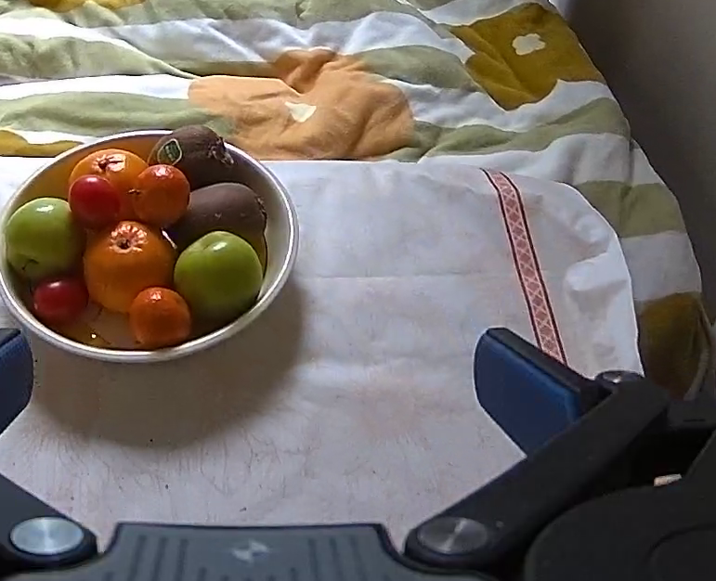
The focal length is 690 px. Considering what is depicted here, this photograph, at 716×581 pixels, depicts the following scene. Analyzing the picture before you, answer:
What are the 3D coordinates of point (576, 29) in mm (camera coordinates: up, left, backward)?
(537, -486, -1364)

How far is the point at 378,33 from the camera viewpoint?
92.1cm

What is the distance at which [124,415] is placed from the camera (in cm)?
38.0

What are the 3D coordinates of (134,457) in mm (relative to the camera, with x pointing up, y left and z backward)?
(-96, 120, -364)

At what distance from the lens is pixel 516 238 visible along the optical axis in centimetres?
50.0

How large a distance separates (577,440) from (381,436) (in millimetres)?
319

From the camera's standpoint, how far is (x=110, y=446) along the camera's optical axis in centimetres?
36.6

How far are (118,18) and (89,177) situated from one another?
632 millimetres

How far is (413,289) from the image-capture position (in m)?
0.464

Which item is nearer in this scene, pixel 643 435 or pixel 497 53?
pixel 643 435

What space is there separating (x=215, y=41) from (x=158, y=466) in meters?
0.695

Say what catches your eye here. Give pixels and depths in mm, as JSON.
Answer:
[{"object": "flowered quilt", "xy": [53, 38], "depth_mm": 871}, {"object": "small orange", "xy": [160, 316], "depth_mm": 374}]

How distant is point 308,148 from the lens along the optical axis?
2.629 feet

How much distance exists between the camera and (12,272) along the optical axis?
400 mm

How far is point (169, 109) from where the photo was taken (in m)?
0.798

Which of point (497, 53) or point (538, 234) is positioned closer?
point (538, 234)

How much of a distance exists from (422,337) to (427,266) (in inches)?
2.37

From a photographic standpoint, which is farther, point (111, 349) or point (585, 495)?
point (111, 349)
